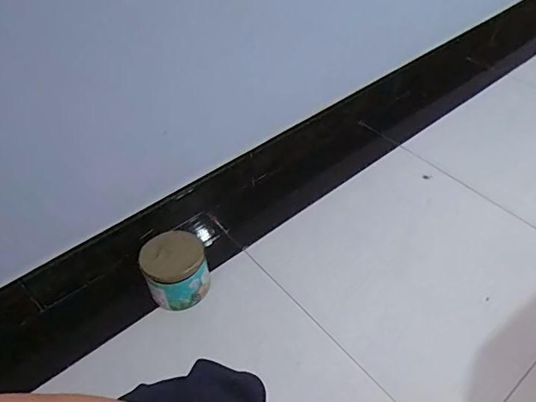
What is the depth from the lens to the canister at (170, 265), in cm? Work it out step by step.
Edge pixels: (175, 230), (175, 311)
Physical size across the view ≈ 17.5 cm
Apparent size = 311 - 230 = 81 px
Focal length ≈ 440 px
Depth = focal length × physical size / apparent size = 440 × 17.5 / 81 = 95.1 cm
